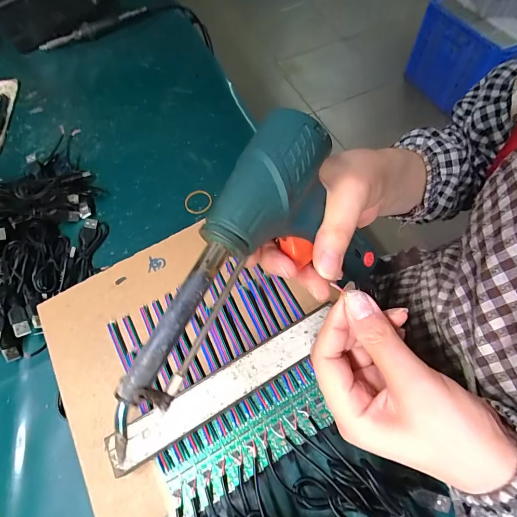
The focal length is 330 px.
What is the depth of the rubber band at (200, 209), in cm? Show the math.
Edges: (184, 202), (212, 202)
True size parallel to the image plane ≈ 3.3 cm
Apparent size = 212 - 184 = 28 px
Depth = focal length * true size / apparent size = 330 * 3.3 / 28 = 38.9 cm
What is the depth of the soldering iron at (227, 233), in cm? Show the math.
Edges: (319, 123), (115, 444)
True size parallel to the image plane ≈ 19.8 cm
Apparent size = sqrt((319 - 115)^2 + (444 - 123)^2) = 380 px
Depth = focal length * true size / apparent size = 330 * 19.8 / 380 = 17.2 cm
